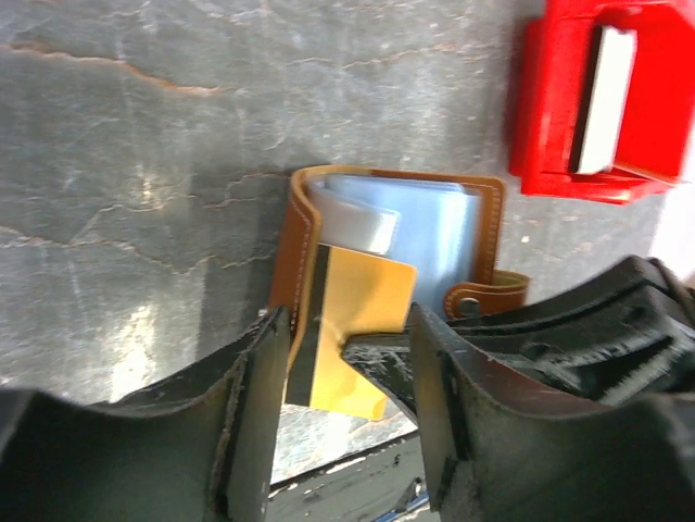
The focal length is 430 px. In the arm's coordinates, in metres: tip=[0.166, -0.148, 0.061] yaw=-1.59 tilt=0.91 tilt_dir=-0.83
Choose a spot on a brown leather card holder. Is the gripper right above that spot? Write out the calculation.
Brown leather card holder: at (300, 234)
Spot straight below the gripper: (290, 292)
Offset right in the picture ≈ 0.007 m
Offset up in the picture ≈ 0.023 m
Picture right, in the arm's axes = (cos(yaw), sin(yaw)) = (cos(-1.59), sin(-1.59)) = (-0.019, -1.000)
Picture up, in the arm's axes = (-sin(yaw), cos(yaw)) = (1.000, -0.019)
Move = offset right × picture right + offset up × picture up = 0.007 × (-0.019, -1.000) + 0.023 × (1.000, -0.019) = (0.023, -0.007) m
New position = tip + move = (0.166, -0.148) + (0.023, -0.007) = (0.189, -0.155) m
Length of the move = √(0.023² + (-0.007)²) = 0.024 m
Lined up (within 0.02 m)? 0.024 ≥ 0.02, so no
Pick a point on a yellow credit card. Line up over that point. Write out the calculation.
Yellow credit card: at (364, 315)
Spot straight below the gripper: (290, 292)
Offset right in the picture ≈ 0.026 m
Offset up in the picture ≈ -0.012 m
Picture right, in the arm's axes = (cos(yaw), sin(yaw)) = (cos(-1.59), sin(-1.59)) = (-0.019, -1.000)
Picture up, in the arm's axes = (-sin(yaw), cos(yaw)) = (1.000, -0.019)
Move = offset right × picture right + offset up × picture up = 0.026 × (-0.019, -1.000) + (-0.012) × (1.000, -0.019) = (-0.012, -0.026) m
New position = tip + move = (0.166, -0.148) + (-0.012, -0.026) = (0.154, -0.174) m
Length of the move = √((-0.012)² + (-0.026)²) = 0.029 m
Lined up already (within 0.02 m)? 0.029 ≥ 0.02, so no
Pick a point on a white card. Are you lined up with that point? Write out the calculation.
White card: at (603, 98)
Spot straight below the gripper: (290, 292)
Offset right in the picture ≈ 0.213 m
Offset up in the picture ≈ 0.084 m
Picture right, in the arm's axes = (cos(yaw), sin(yaw)) = (cos(-1.59), sin(-1.59)) = (-0.019, -1.000)
Picture up, in the arm's axes = (-sin(yaw), cos(yaw)) = (1.000, -0.019)
Move = offset right × picture right + offset up × picture up = 0.213 × (-0.019, -1.000) + 0.084 × (1.000, -0.019) = (0.080, -0.215) m
New position = tip + move = (0.166, -0.148) + (0.080, -0.215) = (0.246, -0.363) m
Length of the move = √(0.080² + (-0.215)²) = 0.229 m
Lined up (within 0.02 m)? 0.229 ≥ 0.02, so no
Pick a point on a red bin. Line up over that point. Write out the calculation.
Red bin: at (652, 109)
Spot straight below the gripper: (290, 292)
Offset right in the picture ≈ 0.343 m
Offset up in the picture ≈ 0.084 m
Picture right, in the arm's axes = (cos(yaw), sin(yaw)) = (cos(-1.59), sin(-1.59)) = (-0.019, -1.000)
Picture up, in the arm's axes = (-sin(yaw), cos(yaw)) = (1.000, -0.019)
Move = offset right × picture right + offset up × picture up = 0.343 × (-0.019, -1.000) + 0.084 × (1.000, -0.019) = (0.077, -0.345) m
New position = tip + move = (0.166, -0.148) + (0.077, -0.345) = (0.243, -0.493) m
Length of the move = √(0.077² + (-0.345)²) = 0.353 m
Lined up already (within 0.02 m)? 0.353 ≥ 0.02, so no
